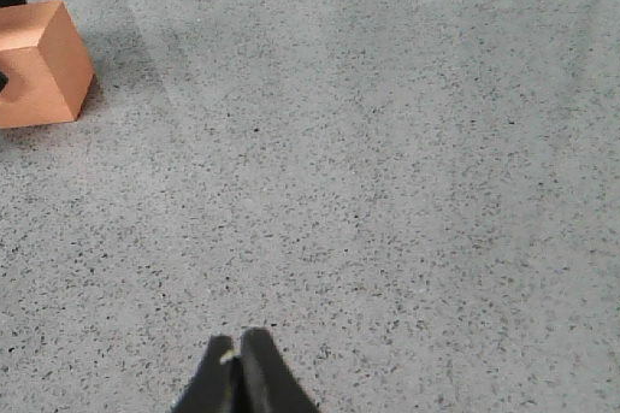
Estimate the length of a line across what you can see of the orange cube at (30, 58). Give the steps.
True size ≈ 8.2 cm
Edge pixels: (12, 7), (52, 121)
Size in the image = √((52 − 12)² + (121 − 7)²) = 121 px
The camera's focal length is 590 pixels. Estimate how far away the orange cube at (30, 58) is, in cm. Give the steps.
Distance = focal length × true size / size in the image = 590 × 8.2 / 121 = 40.0 cm
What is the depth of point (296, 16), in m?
0.460
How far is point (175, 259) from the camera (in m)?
0.316
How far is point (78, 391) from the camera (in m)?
0.273
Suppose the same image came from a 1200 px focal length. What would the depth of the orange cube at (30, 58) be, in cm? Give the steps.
Distance = focal length × true size / size in the image = 1200 × 8.2 / 121 = 81.3 cm
